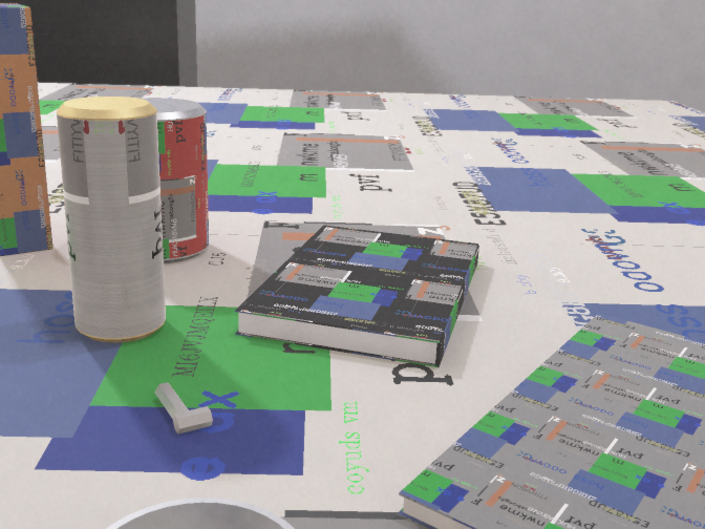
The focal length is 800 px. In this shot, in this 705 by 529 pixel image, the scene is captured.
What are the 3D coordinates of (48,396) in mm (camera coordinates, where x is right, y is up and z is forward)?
(-153, -66, 399)

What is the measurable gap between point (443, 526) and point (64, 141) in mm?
273

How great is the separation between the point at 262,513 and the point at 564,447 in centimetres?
14.4

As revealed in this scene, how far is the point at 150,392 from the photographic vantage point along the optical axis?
40.8 cm

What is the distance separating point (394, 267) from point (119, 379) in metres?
0.21

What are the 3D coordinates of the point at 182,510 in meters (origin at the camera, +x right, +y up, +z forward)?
(-0.062, -0.090, 0.291)

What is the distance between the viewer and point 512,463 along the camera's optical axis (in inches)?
13.56

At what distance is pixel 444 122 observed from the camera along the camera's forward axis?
116.9 centimetres

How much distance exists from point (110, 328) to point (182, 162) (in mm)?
154

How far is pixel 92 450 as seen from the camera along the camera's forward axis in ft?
1.17

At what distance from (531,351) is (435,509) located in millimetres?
181

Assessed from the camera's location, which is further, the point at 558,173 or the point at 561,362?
the point at 558,173

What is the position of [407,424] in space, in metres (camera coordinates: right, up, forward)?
(0.027, -0.078, 0.390)

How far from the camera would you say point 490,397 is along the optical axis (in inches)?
16.49

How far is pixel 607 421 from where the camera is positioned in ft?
1.25

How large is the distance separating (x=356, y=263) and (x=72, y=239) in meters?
0.19

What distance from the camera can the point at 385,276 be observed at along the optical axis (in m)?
0.53

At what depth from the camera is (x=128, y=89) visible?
53.39 inches

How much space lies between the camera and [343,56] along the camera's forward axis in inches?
113.18
